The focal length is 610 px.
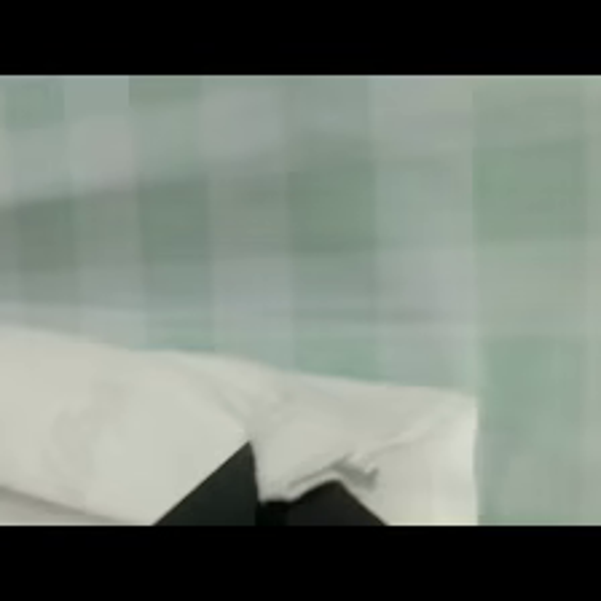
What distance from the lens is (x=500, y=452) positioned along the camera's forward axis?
0.840 ft

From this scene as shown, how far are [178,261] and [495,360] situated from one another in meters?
0.155

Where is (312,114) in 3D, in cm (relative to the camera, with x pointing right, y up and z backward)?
(2.3, 9.8, -27.2)

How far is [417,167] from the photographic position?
257 millimetres

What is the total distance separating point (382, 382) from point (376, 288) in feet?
0.138

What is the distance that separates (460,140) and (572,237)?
5.8 centimetres

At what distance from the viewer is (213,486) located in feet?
0.497

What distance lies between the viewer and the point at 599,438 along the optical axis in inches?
9.55

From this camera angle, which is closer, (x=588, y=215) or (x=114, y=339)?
(x=588, y=215)

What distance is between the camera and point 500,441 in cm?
25.5

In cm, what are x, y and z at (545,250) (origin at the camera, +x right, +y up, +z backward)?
(11.2, 3.3, -24.2)

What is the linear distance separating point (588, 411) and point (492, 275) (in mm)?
65

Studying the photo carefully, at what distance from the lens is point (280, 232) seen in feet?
0.931

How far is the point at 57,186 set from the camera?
0.331 metres

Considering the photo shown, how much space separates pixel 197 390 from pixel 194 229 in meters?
0.079

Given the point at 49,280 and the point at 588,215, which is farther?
the point at 49,280

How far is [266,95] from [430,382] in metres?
0.148

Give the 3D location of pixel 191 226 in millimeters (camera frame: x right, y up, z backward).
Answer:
(-34, 53, -302)

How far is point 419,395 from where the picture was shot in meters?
0.268

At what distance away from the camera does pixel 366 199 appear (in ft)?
0.876
